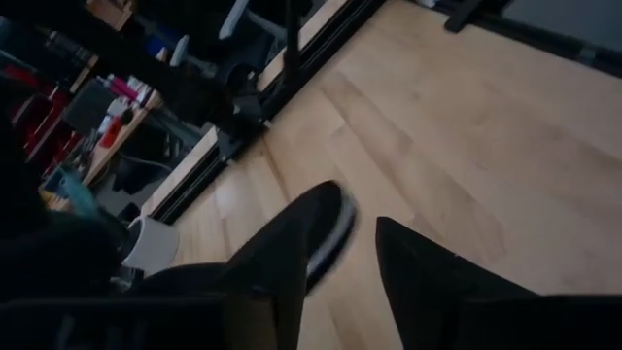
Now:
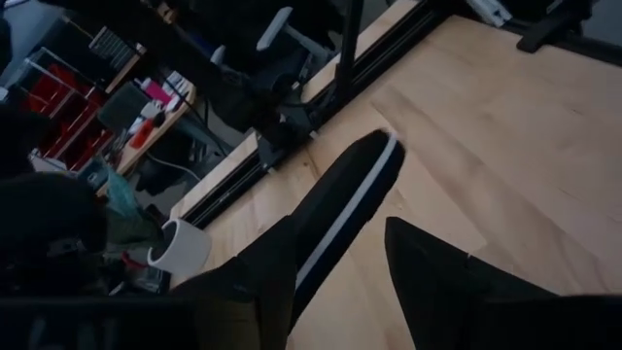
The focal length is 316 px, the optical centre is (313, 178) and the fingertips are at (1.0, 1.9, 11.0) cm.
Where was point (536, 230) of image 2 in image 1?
[454, 202]
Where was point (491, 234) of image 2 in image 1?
[417, 208]
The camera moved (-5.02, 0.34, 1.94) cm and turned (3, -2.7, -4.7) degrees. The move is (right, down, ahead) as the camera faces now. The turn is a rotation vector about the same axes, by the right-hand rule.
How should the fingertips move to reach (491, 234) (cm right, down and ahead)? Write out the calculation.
In image 1: (417, 208)
Lens distortion: small
Without the rotation = (417, 208) rotated by (-3, 2.7, 4.7) degrees = (431, 235)
Parallax in x = 431 − 491 = -60 px
Pixels from centre = 431 − 313 = 118 px
Depth = (focal length × move right − pixels from centre × move ahead) ÷ parallax = (316 × (-5.02) − 118 × 1.94) ÷ (-60) = (-1586.32 − 228.92) ÷ (-60) = -1815.24 ÷ (-60) = 30.3 cm
Right of the camera ≈ 17.3 cm
Down from the camera ≈ 5.5 cm
From the fingertips = (right, down, depth) − fingertips = (17.3, 5.5, 30.3) − (1.0, 1.9, 11.0) = (16.3, 3.6, 19.3) cm
Between the fingers? no
